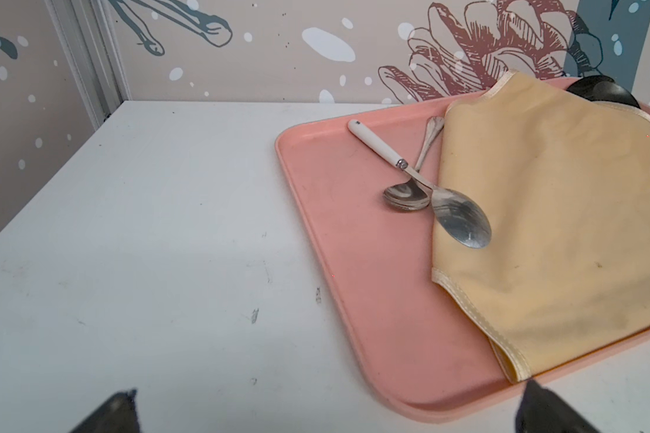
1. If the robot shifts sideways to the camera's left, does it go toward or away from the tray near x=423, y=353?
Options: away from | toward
away from
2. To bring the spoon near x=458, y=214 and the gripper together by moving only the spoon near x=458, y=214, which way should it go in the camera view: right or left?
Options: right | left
left
